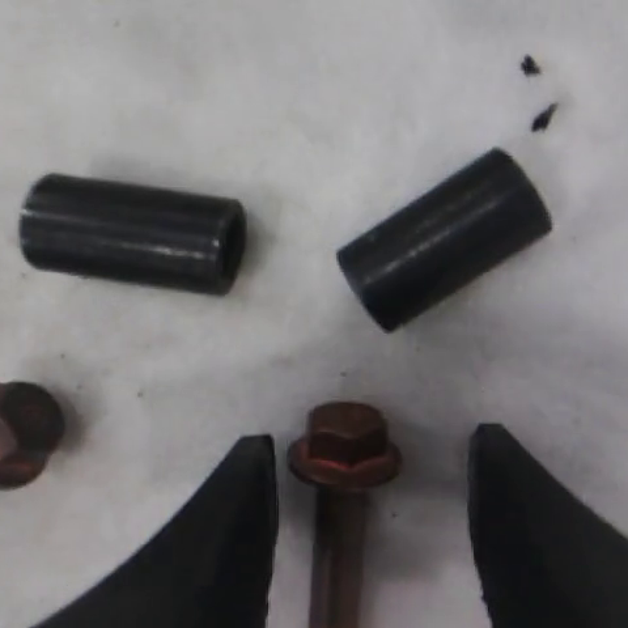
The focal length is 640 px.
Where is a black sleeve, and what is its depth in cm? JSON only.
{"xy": [448, 240], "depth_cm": 10.7}
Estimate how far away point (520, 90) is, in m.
0.118
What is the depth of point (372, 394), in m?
0.125
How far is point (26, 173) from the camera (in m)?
0.124
